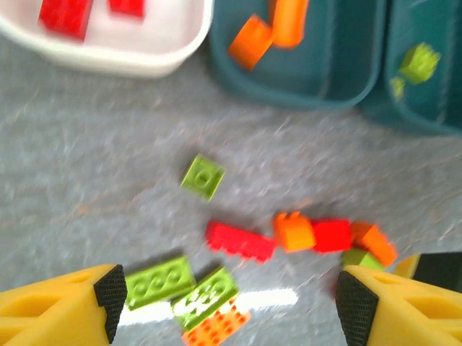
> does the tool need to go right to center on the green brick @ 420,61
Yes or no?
yes
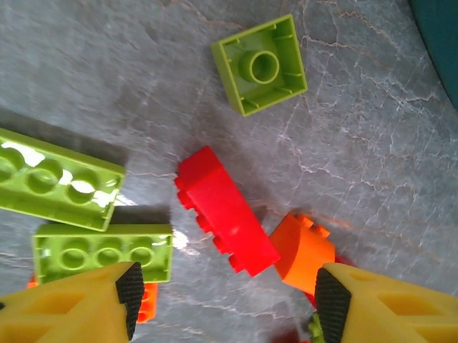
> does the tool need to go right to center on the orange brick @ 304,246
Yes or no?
yes
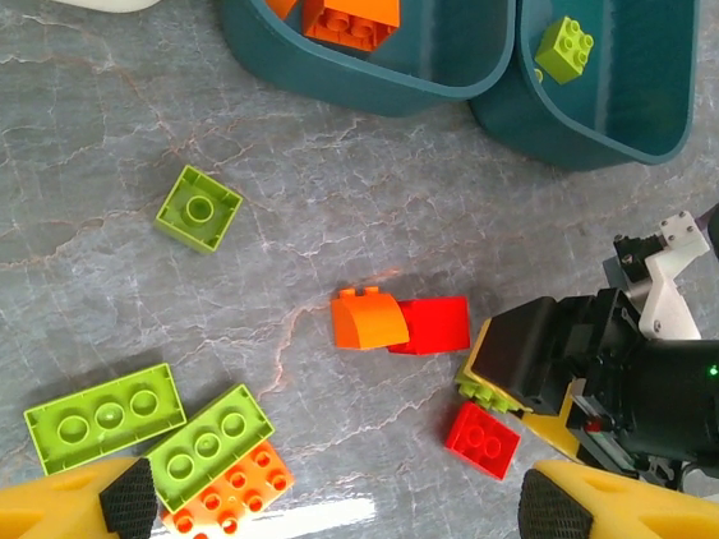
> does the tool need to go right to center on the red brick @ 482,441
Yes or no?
yes
